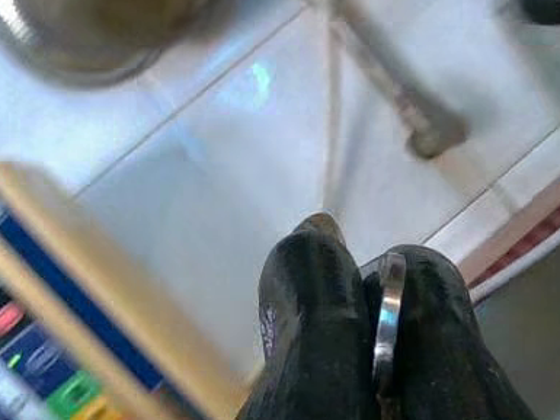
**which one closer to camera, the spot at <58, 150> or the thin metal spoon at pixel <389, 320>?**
thin metal spoon at pixel <389, 320>

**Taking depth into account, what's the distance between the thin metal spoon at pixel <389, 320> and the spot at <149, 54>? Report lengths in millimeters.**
516

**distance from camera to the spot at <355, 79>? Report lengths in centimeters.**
54.3

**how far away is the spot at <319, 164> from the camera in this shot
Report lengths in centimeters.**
54.4

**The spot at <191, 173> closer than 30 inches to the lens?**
yes

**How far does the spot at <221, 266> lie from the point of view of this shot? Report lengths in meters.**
0.542

